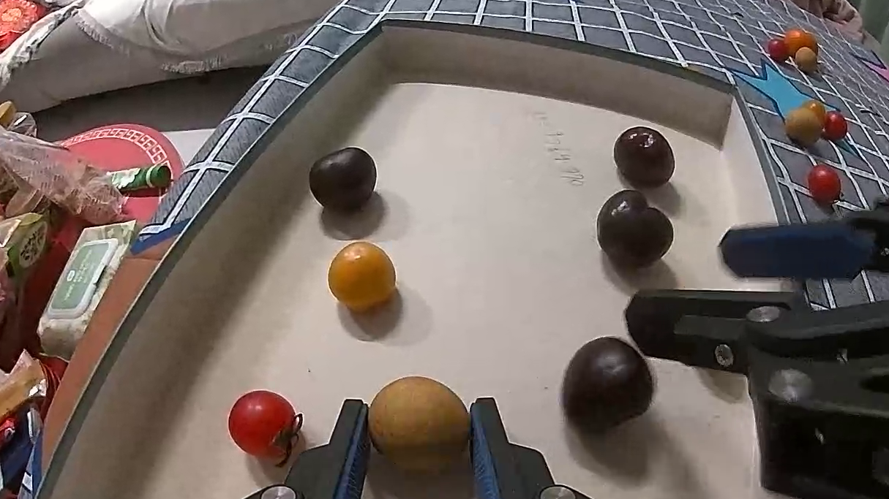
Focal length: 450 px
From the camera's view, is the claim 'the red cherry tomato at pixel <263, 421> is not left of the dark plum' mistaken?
yes
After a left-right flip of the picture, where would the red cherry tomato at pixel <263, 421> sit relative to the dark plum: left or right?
right
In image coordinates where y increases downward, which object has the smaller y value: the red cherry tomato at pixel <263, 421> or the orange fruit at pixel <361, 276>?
the orange fruit
